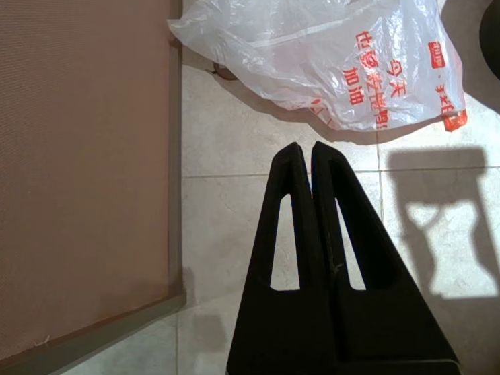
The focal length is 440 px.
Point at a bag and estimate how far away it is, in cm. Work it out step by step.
Pixel: (313, 17)
Opposite edges: (171, 30), (444, 30)
Apparent size = 444 − 171 = 273 px
Physical size ≈ 37.8 cm
Distance from the camera = focal length × physical size / apparent size = 440 × 37.8 / 273 = 60.9 cm
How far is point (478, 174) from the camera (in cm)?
66.2
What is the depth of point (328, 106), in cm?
60.3
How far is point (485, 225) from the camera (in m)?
0.649
